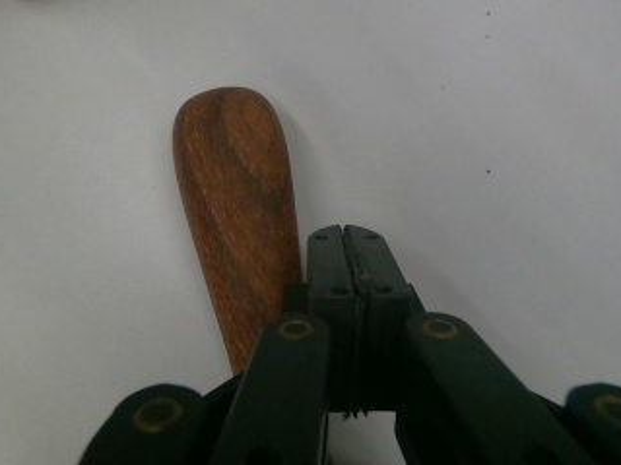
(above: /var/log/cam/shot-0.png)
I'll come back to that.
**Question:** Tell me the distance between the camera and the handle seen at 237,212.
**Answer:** About 92 millimeters.

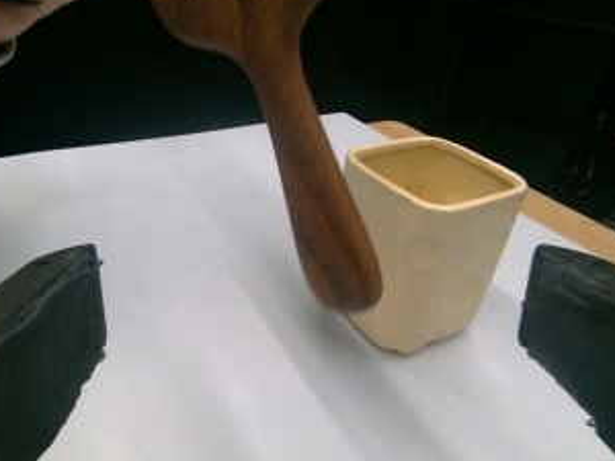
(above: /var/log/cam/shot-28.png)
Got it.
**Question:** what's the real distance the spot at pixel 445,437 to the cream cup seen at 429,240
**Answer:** About 105 millimeters.

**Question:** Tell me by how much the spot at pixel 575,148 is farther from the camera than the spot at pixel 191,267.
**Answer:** About 1191 millimeters.

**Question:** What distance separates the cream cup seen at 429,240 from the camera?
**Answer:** About 230 millimeters.

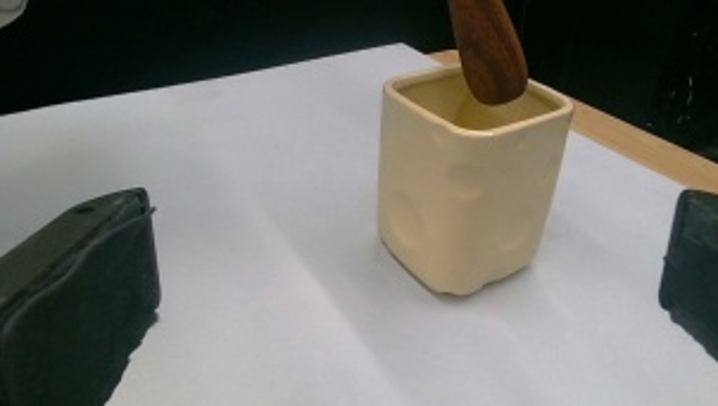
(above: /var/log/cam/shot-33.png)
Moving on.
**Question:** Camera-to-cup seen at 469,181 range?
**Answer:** About 248 millimeters.

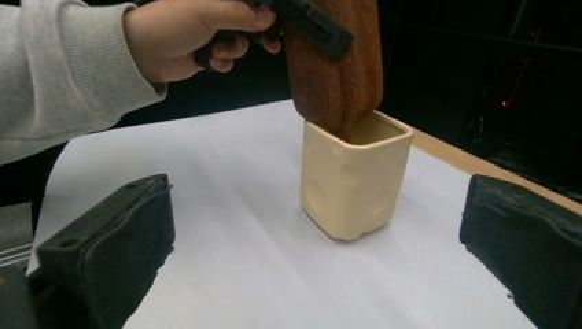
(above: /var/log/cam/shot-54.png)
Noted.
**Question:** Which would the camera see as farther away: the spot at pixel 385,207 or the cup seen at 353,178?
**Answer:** The spot at pixel 385,207.

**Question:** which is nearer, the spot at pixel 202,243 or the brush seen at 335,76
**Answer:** The brush seen at 335,76.

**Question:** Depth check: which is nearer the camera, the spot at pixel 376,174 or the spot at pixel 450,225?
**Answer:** The spot at pixel 376,174.

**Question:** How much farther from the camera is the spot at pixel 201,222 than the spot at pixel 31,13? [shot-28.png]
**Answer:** About 163 millimeters.

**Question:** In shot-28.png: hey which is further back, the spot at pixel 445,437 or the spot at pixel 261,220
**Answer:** The spot at pixel 261,220.

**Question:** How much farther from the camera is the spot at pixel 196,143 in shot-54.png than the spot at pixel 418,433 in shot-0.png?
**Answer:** 404 millimeters.

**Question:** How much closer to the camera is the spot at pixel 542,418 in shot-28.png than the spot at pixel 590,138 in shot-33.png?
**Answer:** 233 millimeters.

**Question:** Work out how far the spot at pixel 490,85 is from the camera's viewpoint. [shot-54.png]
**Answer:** About 1617 millimeters.

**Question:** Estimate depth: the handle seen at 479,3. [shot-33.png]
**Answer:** About 235 millimeters.

